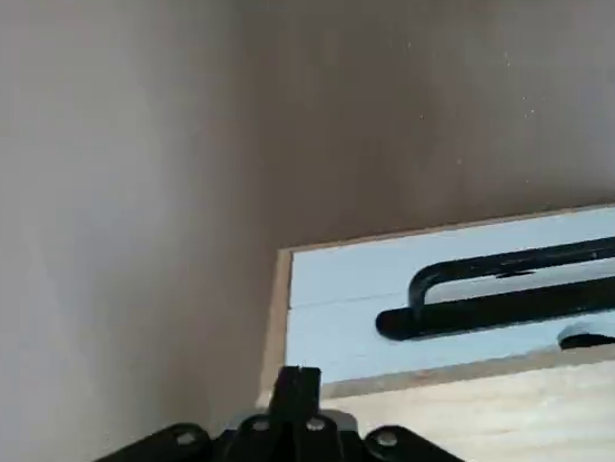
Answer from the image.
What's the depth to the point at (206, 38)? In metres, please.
0.339 metres
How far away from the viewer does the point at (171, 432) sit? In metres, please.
0.103 metres
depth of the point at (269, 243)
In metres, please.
0.393 metres
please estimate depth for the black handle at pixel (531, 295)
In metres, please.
0.241 metres
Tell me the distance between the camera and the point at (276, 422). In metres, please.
0.112 metres
